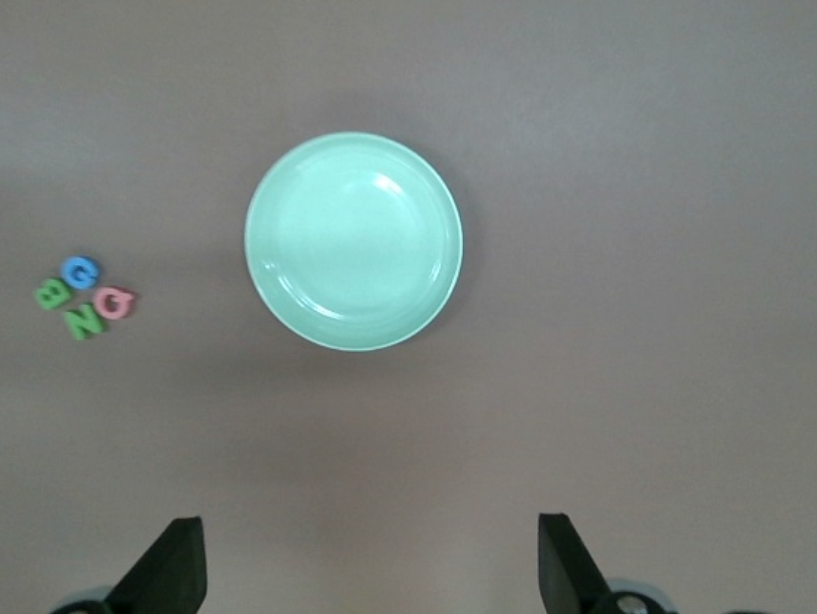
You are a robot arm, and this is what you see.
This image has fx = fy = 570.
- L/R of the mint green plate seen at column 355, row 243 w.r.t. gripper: left
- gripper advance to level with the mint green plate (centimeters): 38.6
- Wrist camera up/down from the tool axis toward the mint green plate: up
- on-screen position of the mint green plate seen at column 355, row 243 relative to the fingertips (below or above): above
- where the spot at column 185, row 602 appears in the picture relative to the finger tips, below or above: below
